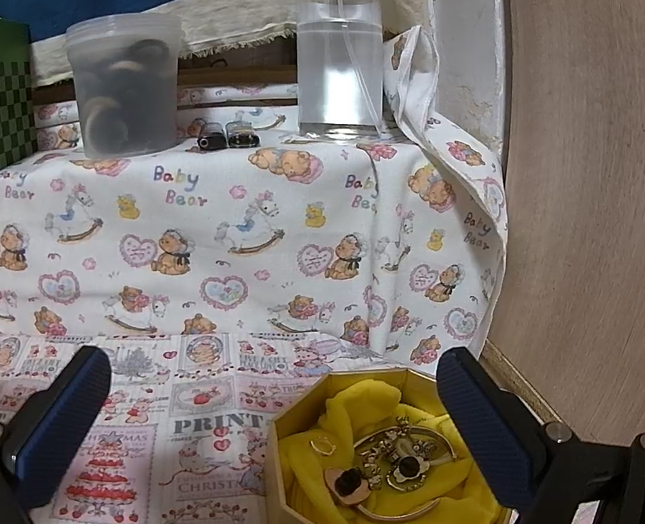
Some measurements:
Taking depth into account, the surface at x=470, y=516 and the surface at x=362, y=325 are 7.6 inches apart.
Taking depth into account, the surface at x=186, y=141 and the surface at x=136, y=138 are 2.0 inches apart.
Taking depth into account, the surface at x=157, y=449 and the surface at x=233, y=415 are 1.9 inches apart.
